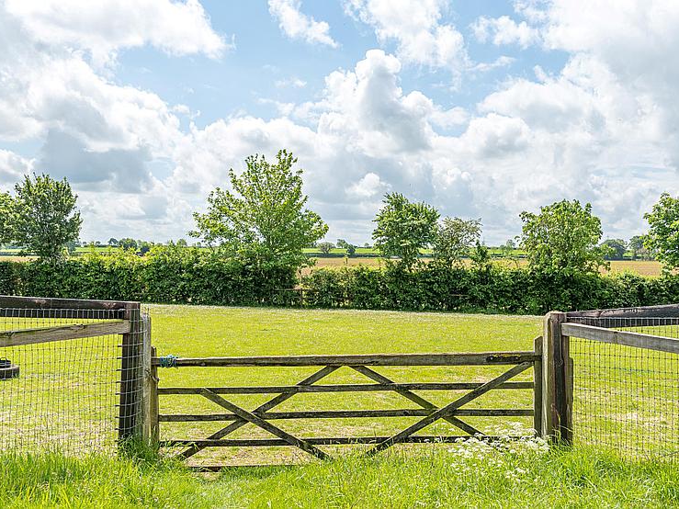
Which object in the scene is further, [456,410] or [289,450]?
[289,450]

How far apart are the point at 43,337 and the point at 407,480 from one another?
2983 millimetres

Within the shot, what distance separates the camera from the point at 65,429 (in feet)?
23.4

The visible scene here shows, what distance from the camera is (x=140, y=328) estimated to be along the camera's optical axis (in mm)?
5259

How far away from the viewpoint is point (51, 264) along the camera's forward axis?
1141 inches

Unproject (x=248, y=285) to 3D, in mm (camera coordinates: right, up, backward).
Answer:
(-4140, -1409, -27610)

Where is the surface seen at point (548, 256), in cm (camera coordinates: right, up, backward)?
(874, -10, -2487)

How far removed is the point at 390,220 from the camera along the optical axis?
27743mm

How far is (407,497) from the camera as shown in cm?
413

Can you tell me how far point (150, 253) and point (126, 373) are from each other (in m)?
24.5

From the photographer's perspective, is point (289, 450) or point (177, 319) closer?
point (289, 450)

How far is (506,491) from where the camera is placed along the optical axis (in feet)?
13.8

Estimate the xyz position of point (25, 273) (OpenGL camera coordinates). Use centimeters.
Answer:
(-1485, -90, -2901)

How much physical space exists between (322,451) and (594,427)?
3417mm

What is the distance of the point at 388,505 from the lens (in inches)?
158

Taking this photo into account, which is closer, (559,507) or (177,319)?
(559,507)

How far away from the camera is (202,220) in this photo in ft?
97.5

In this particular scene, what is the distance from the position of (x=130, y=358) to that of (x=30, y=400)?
407cm

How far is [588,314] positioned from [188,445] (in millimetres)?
3775

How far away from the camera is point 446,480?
172 inches

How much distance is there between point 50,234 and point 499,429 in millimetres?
30650

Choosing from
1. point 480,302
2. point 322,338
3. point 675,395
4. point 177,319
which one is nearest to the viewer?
point 675,395

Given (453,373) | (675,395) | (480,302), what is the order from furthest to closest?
(480,302)
(453,373)
(675,395)
